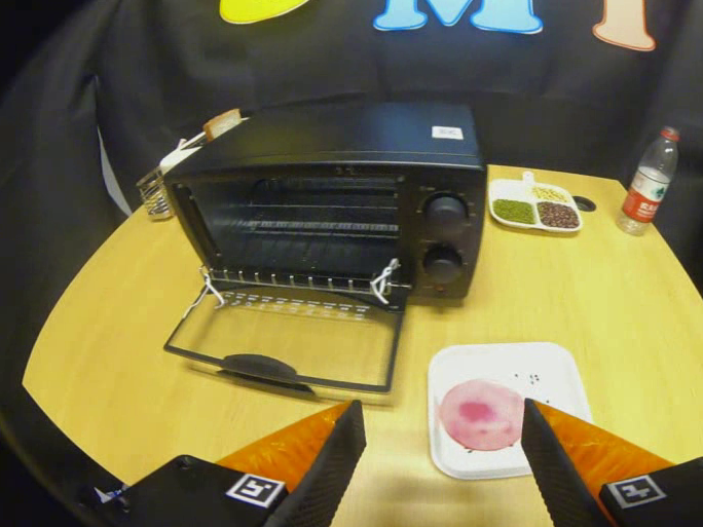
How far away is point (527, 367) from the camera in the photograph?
28.4cm

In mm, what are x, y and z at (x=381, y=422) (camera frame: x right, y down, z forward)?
(18, 167, 273)

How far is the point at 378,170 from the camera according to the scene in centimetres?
26.6

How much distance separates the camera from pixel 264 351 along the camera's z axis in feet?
1.222

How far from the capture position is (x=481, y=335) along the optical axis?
335 millimetres

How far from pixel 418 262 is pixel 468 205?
0.089m

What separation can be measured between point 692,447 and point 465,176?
38.3 centimetres

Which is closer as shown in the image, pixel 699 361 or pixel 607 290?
pixel 699 361

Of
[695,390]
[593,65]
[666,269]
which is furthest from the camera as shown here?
[593,65]

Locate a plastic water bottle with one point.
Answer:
(649, 184)

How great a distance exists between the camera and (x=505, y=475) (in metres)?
0.198

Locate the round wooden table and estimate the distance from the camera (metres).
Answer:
[628, 326], 0.287 metres

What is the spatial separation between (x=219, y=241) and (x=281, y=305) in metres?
0.128

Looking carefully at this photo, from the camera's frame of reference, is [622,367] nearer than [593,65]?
Yes

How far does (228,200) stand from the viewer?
0.433 m

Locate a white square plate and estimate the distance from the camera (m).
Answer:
(541, 373), 0.273 m

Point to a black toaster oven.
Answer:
(340, 193)

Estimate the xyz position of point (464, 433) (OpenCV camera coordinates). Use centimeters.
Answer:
(8.8, 17.2, 24.3)

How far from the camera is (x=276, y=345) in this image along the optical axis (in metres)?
0.377

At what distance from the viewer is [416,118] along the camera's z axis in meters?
0.355

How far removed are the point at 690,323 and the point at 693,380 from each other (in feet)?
0.366
